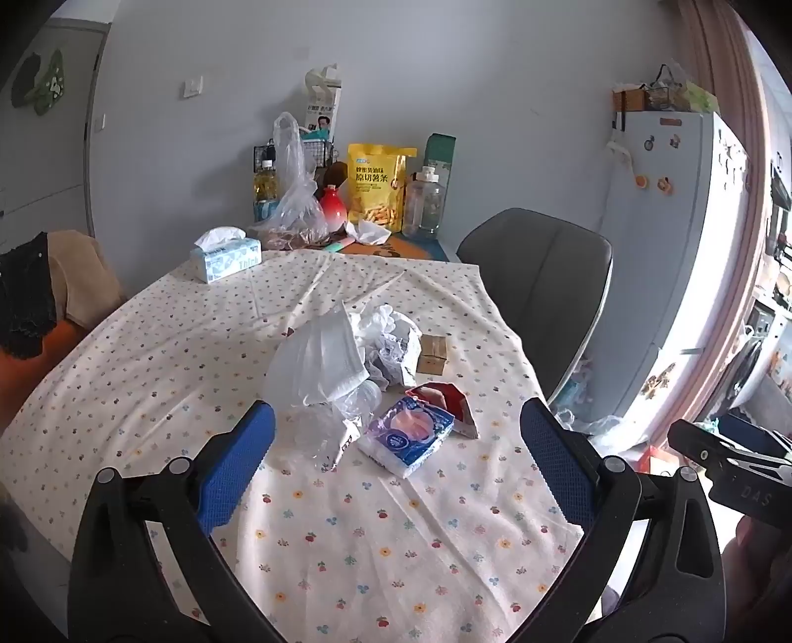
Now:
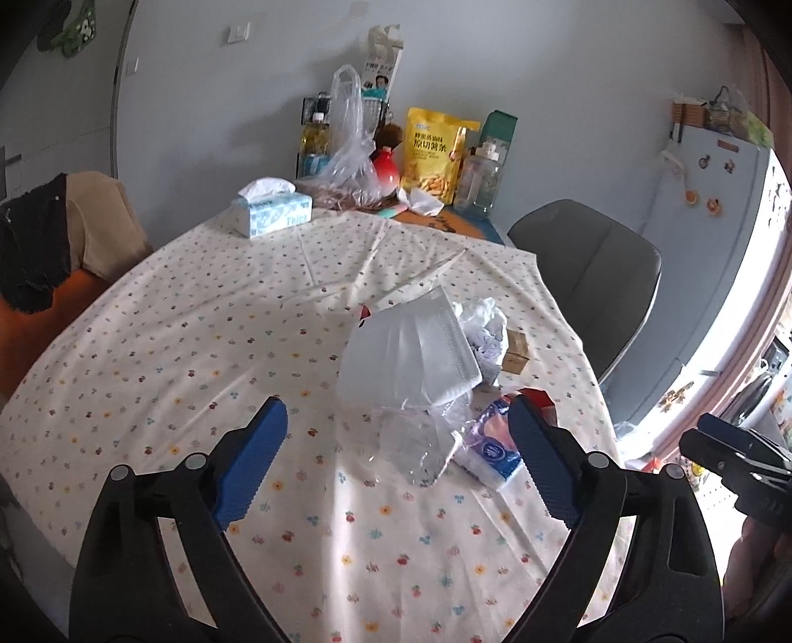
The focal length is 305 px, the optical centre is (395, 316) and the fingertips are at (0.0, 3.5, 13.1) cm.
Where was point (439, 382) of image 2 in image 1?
[334, 379]
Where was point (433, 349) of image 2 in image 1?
[332, 354]
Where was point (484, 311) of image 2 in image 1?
[381, 317]
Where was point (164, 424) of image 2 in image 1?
[131, 433]
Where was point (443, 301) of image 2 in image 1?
[342, 314]
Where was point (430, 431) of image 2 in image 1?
[331, 423]
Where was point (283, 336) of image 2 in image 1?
[228, 360]
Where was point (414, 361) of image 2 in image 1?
[316, 365]
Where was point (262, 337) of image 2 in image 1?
[211, 362]
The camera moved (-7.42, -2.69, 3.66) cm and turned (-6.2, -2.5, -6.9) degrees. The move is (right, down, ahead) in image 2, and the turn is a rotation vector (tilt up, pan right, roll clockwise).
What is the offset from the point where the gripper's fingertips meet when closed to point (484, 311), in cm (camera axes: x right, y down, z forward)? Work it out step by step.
Match in image 1: (381, 317)
Lens distortion: small
With the camera's turn undone = (381, 317) rotated by (6.2, 2.5, 6.9) degrees = (396, 283)
Disparity in x = 396 - 484 = -88 px
Pixels from centre = 396 - 395 = 1 px
Depth = (focal length · move right - pixels from centre · move ahead) / disparity = (305 · (-7.42) - 1 · 3.66) / (-88) = (-2263.1 - 3.66) / (-88) = -2266.76 / (-88) = 25.8 cm
Right of the camera ≈ 7.7 cm
Down from the camera ≈ -0.5 cm
Offset = (right, down, depth) - fingertips = (7.7, -0.5, 25.8) - (0.0, 3.5, 13.1) = (7.7, -4.0, 12.7) cm
If I closed now, would that point be between the fingertips? no
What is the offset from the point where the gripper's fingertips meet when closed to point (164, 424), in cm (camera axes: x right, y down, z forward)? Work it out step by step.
Match in image 1: (131, 433)
Lens distortion: too large to triangulate
Depth ≈ 18.4 cm
Right of the camera ≈ -18.9 cm
Down from the camera ≈ 8.8 cm
Offset = (right, down, depth) - fingertips = (-18.9, 8.8, 18.4) - (0.0, 3.5, 13.1) = (-18.9, 5.3, 5.3) cm
If I closed now, would that point be between the fingertips? no
